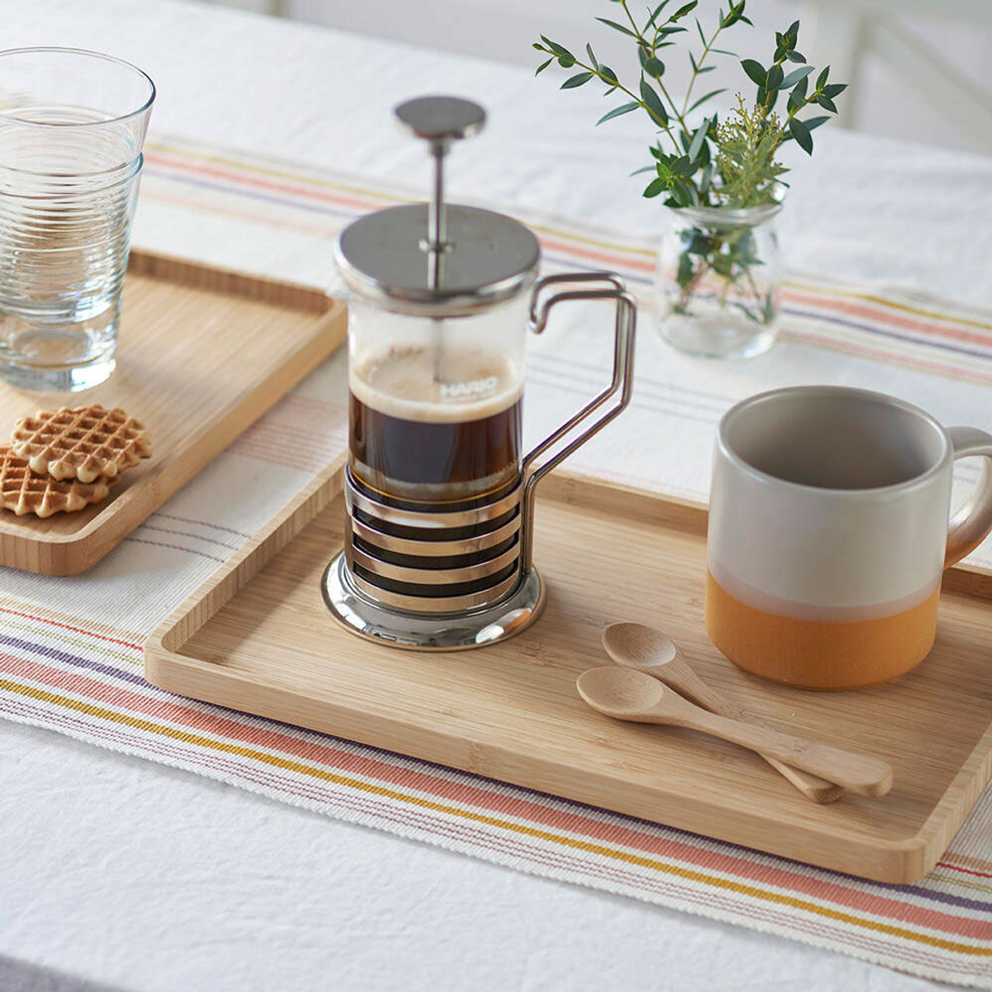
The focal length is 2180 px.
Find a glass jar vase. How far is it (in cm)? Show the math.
Location: (719, 280)
Opposite edges: (713, 356), (727, 208)
Span in the image = sqrt((727 - 713)**2 + (356 - 208)**2) = 149 px
Real span ~ 7.2 cm
Depth = focal length * real span / span in the image = 2180 * 7.2 / 149 = 105.3 cm
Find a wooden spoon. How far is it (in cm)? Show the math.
Location: (760, 739)
Opposite edges: (578, 680), (891, 783)
Span in the image = sqrt((891 - 578)**2 + (783 - 680)**2) = 330 px
Real span ~ 11.8 cm
Depth = focal length * real span / span in the image = 2180 * 11.8 / 330 = 78.0 cm
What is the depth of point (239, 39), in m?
1.427
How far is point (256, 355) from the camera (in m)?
1.042
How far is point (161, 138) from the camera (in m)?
1.277
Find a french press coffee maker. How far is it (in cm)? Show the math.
Location: (449, 410)
Opposite edges: (438, 648), (465, 100)
Span in the image = sqrt((465 - 438)**2 + (648 - 100)**2) = 549 px
Real span ~ 20.1 cm
Depth = focal length * real span / span in the image = 2180 * 20.1 / 549 = 79.8 cm
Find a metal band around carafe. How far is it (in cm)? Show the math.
Location: (432, 552)
Opposite edges: (346, 546), (519, 556)
Span in the image = sqrt((519 - 346)**2 + (556 - 546)**2) = 173 px
Real span ~ 6.6 cm
Depth = focal length * real span / span in the image = 2180 * 6.6 / 173 = 83.2 cm
